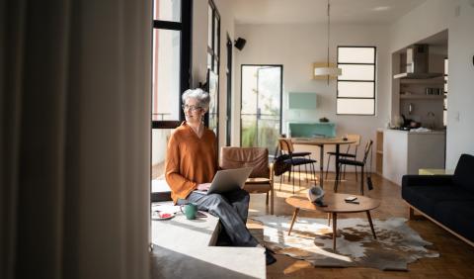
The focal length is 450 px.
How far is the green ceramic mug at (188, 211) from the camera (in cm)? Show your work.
Edge pixels: (181, 210), (197, 210)
Physical span ≈ 12.2 cm
Span in the image = 197 − 181 = 16 px
Depth = focal length × physical span ÷ span in the image = 450 × 12.2 ÷ 16 = 343.1 cm
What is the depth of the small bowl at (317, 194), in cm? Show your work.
Edge pixels: (307, 194), (324, 194)
Physical span ≈ 17.5 cm
Span in the image = 324 − 307 = 17 px
Depth = focal length × physical span ÷ span in the image = 450 × 17.5 ÷ 17 = 463.2 cm
